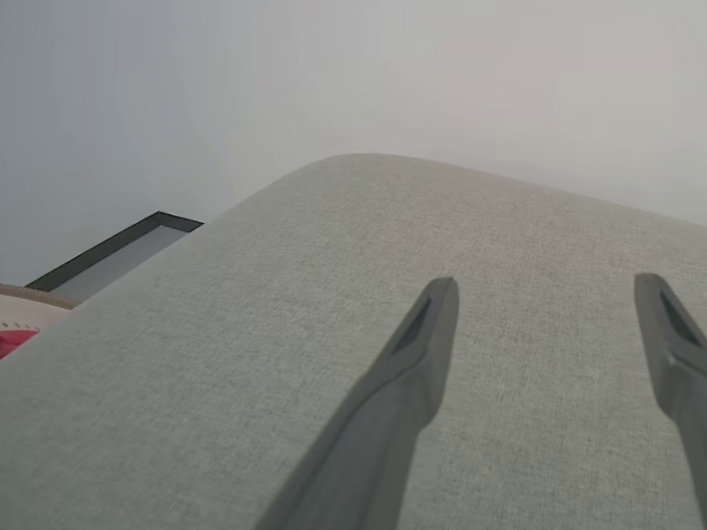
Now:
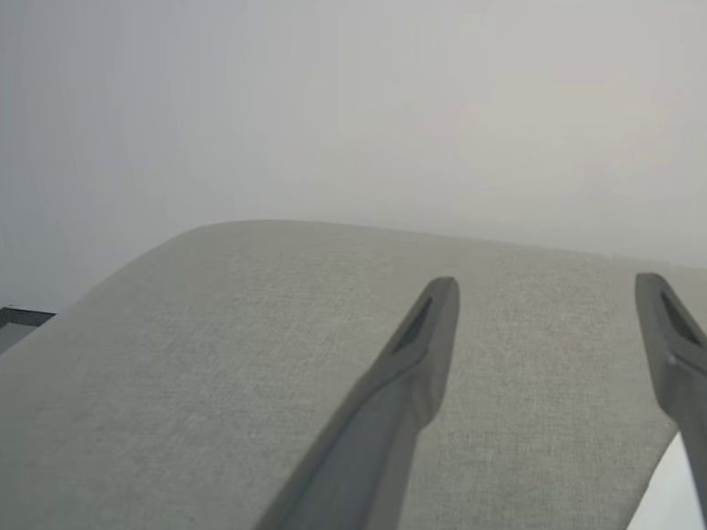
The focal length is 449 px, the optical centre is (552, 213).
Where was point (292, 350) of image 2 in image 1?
[426, 262]
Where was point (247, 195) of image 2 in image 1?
[372, 136]
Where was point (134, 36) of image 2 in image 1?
out of view
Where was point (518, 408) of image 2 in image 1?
[622, 340]
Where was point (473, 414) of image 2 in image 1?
[582, 338]
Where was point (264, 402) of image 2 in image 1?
[405, 299]
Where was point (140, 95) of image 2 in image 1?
[293, 37]
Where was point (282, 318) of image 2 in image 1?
[416, 236]
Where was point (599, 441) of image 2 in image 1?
hidden
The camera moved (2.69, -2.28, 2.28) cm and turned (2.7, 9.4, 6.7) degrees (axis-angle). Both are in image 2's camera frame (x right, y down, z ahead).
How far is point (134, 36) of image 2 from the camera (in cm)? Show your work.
Match in image 1: out of view, so can't triangulate
Depth ≈ 50.2 cm
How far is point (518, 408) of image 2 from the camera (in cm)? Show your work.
Match in image 1: (622, 340)
Lens distortion: small
With the camera's turn undone = (622, 340) rotated by (-2.7, -9.4, -6.7) degrees = (564, 356)
Disparity in y = 356 - 408 = -52 px
Pixels from centre = 356 - 213 = 143 px
Depth = (focal length · move down - pixels from centre · move ahead) / disparity = (449 · (-2.28) - 143 · 2.28) / (-52) = (-1023.72 - 326.04) / (-52) = -1349.76 / (-52) = 26.0 cm
